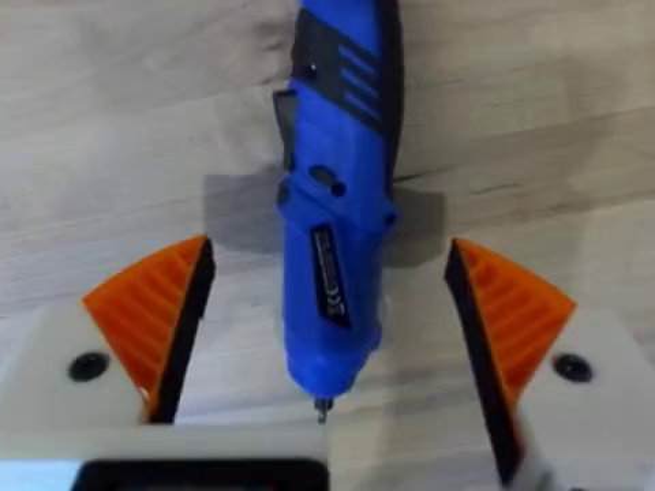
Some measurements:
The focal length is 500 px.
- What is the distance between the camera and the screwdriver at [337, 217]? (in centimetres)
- 22.4 centimetres
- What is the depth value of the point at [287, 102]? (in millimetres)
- 216 millimetres
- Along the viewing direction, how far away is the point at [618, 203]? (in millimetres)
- 257 millimetres
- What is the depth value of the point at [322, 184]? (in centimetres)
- 21.9 centimetres
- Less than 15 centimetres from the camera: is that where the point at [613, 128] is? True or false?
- False
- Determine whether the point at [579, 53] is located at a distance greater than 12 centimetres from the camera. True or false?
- True
